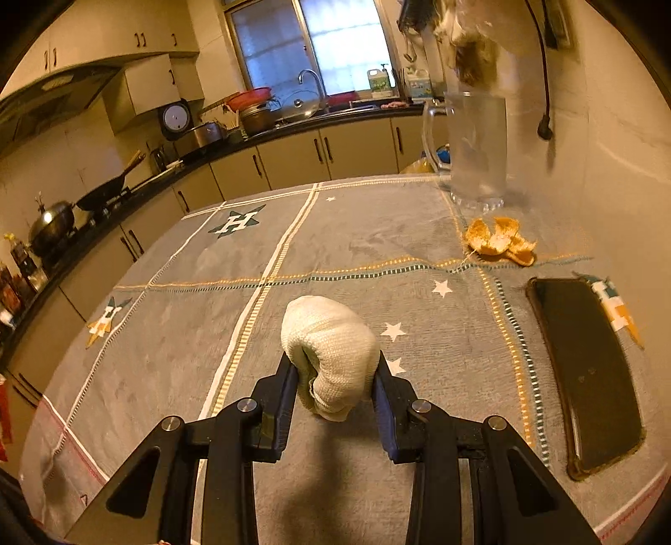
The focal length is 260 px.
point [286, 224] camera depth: 34.5 cm
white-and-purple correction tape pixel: not in frame
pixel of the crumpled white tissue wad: [331, 353]
